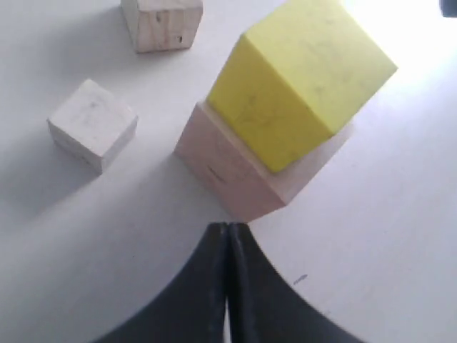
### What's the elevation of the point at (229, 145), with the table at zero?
About 7.7 cm.

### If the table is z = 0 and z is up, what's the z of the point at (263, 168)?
About 8.1 cm.

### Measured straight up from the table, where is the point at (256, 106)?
About 11.4 cm.

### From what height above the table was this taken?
About 25.8 cm.

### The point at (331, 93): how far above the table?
About 14.1 cm.

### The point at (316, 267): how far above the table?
About 0.0 cm.

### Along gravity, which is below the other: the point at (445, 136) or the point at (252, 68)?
The point at (445, 136).

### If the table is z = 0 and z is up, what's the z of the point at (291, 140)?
About 11.7 cm.

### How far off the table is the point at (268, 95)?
About 12.7 cm.

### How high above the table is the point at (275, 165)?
About 9.0 cm.

